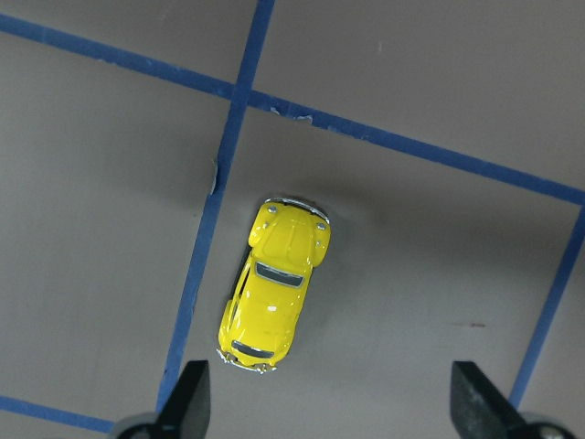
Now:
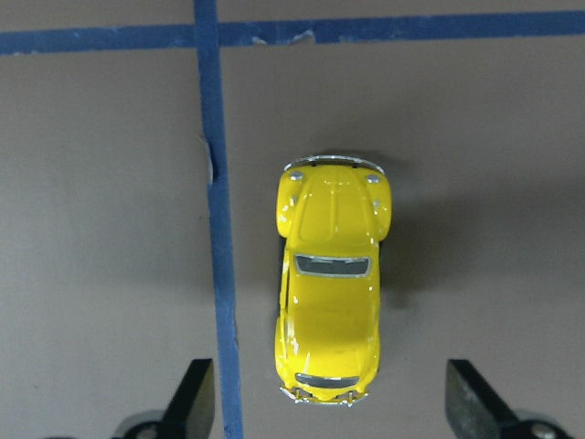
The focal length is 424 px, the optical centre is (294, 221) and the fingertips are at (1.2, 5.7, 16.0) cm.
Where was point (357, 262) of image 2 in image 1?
[295, 277]
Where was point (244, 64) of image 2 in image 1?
[260, 123]
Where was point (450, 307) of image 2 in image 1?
[346, 324]
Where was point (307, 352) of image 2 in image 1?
[244, 328]
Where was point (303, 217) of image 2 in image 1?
[269, 238]
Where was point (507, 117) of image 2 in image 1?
[420, 210]
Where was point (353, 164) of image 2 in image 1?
[311, 211]
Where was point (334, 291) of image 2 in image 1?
[275, 293]
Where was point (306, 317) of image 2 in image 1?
[251, 305]
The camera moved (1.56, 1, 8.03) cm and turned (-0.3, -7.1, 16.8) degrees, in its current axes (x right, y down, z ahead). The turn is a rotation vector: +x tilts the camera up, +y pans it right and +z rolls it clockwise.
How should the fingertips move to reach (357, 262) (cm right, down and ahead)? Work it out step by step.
In image 1: (295, 277)
Lens distortion: small
Without the rotation = (295, 277) rotated by (0.3, 7.1, -16.8) degrees = (363, 265)
Shift in x = 363 - 357 = 6 px, too small to triangulate
Depth by eye ≈ 16.4 cm
Right of the camera = (x - centre x) · depth / focal length = (357 - 294) · 16.4 / 424 = 2.4 cm
Down from the camera = (y - centre y) · depth / focal length = (262 - 221) · 16.4 / 424 = 1.6 cm
From the fingertips = (right, down, depth) - fingertips = (2.4, 1.6, 16.4) - (1.2, 5.7, 16.0) = (1.2, -4.1, 0.4) cm
Between the fingers? no
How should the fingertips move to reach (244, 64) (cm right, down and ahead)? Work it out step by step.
In image 1: (260, 123)
Lens distortion: small
Without the rotation = (260, 123) rotated by (0.3, 7.1, -16.8) degrees = (285, 128)
Shift in y = 128 - 64 = 64 px
Pixels from centre = 128 - 221 = -93 px
Depth = (focal length · move down - pixels from centre · move ahead) / shift = (424 · 1 - (-93) · 8.03) / 64 = (424 - (-746.79)) / 64 = 1170.79 / 64 = 18.3 cm
Right of the camera = (x - centre x) · depth / focal length = (244 - 294) · 18.3 / 424 = -2.2 cm
Down from the camera = (y - centre y) · depth / focal length = (64 - 221) · 18.3 / 424 = -6.8 cm
From the fingertips = (right, down, depth) - fingertips = (-2.2, -6.8, 18.3) - (1.2, 5.7, 16.0) = (-3.4, -12.5, 2.3) cm
Between the fingers? no
